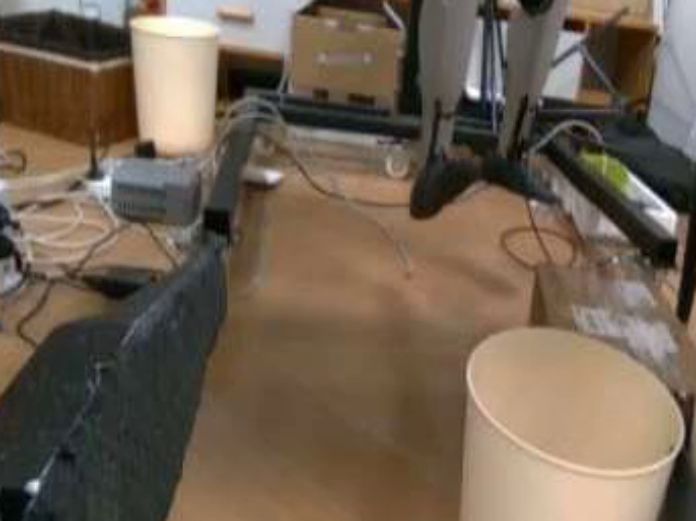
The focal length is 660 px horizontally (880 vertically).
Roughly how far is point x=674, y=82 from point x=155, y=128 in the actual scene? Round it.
About 1.8 m apart.
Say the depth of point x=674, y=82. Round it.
2.2 m from the camera.
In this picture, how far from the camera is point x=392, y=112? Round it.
It's about 2.1 m away.
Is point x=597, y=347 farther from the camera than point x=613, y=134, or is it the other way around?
Point x=613, y=134 is more distant.
